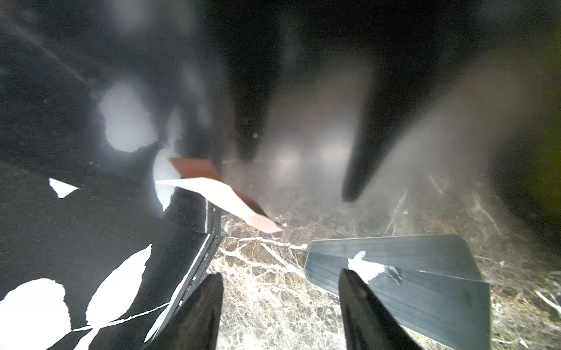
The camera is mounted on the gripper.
[request] How long would a straight line from point (x=119, y=220) to point (x=470, y=308) be, in centimeters? Reply in plain English.
[reply] About 48.7 centimeters.
[request] Based on this photo, what's the distance between point (x=496, y=295) and point (x=479, y=304), in centimeters? Reply in plain English.
[reply] I get 3.8 centimeters.
[request] Can you tell how far point (x=479, y=304) is from the camera, in centimeters? Reply in plain English.
[reply] Around 28.0 centimeters.
